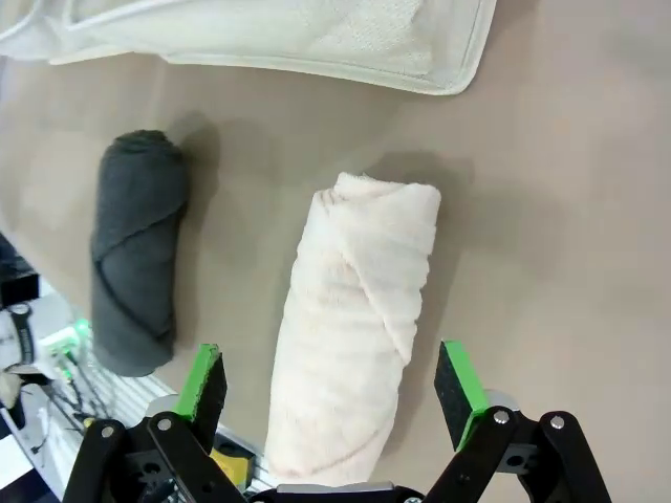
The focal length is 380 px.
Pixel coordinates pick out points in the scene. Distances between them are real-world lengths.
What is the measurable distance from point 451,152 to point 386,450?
0.22 meters

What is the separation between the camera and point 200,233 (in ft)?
0.99

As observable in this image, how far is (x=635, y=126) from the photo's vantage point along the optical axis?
165 millimetres

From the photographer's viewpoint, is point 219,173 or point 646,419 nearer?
point 646,419

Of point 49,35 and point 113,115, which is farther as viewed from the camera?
point 113,115

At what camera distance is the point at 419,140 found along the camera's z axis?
0.729 ft

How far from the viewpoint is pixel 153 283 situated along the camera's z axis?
27.9cm

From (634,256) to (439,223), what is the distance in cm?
12.6

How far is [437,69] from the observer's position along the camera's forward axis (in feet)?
0.62

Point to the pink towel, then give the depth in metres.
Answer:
(351,356), 0.193 metres

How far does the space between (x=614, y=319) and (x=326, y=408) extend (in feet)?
0.60

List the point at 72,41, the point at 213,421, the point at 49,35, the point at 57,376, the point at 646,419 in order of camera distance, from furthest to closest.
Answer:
1. the point at 57,376
2. the point at 72,41
3. the point at 49,35
4. the point at 646,419
5. the point at 213,421

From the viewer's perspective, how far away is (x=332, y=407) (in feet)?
0.66

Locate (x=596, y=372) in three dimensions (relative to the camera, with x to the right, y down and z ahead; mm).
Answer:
(166, 73, 196)

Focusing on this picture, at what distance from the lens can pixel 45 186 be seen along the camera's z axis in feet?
1.38

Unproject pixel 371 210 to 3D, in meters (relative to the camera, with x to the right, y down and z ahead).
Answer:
(0.016, -0.023, 0.176)

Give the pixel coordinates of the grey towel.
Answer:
(137, 252)

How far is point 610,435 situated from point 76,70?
0.67 metres

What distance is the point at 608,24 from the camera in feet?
0.52
